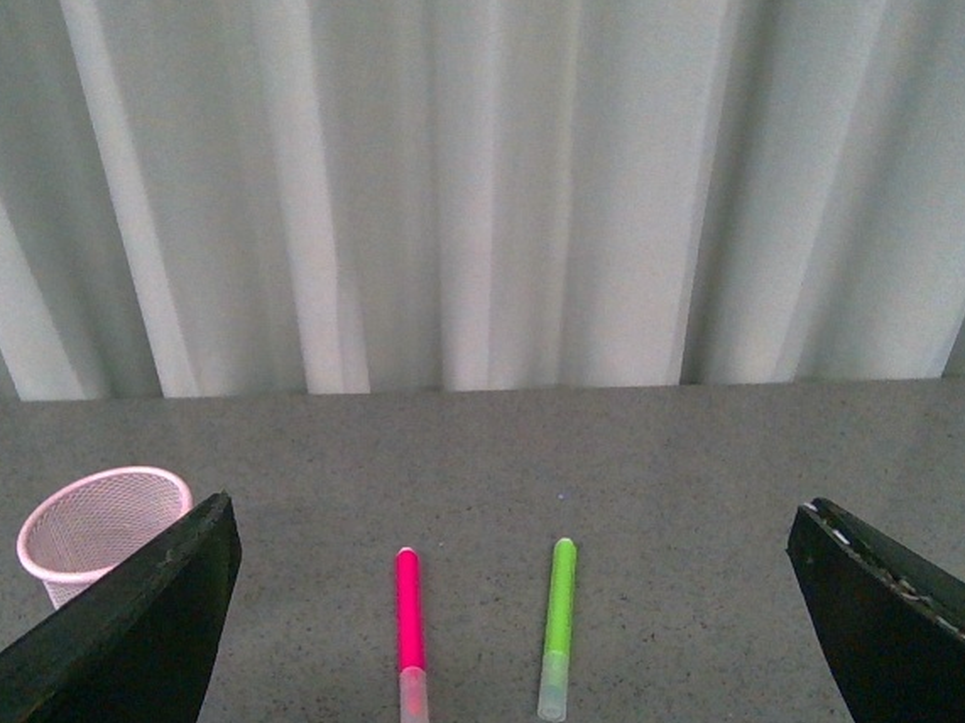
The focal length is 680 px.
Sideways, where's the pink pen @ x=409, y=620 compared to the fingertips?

For the pink pen @ x=409, y=620: 33 mm to the left.

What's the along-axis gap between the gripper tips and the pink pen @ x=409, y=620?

About 209 mm, forward only.

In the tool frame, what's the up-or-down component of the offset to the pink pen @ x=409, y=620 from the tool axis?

Moving 279 mm down aligns it.

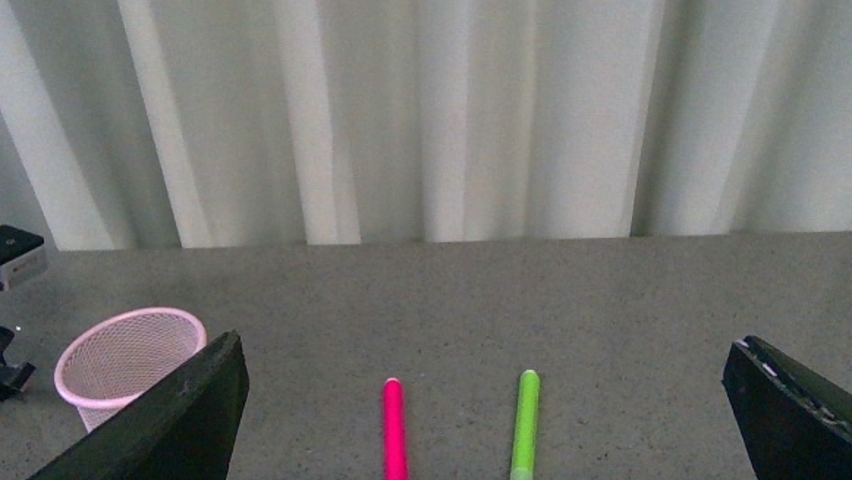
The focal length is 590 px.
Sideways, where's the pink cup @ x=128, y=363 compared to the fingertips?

For the pink cup @ x=128, y=363: 222 mm to the left.

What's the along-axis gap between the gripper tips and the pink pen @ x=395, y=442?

About 209 mm, forward only.

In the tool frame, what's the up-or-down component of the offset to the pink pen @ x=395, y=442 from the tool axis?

Moving 280 mm down aligns it.

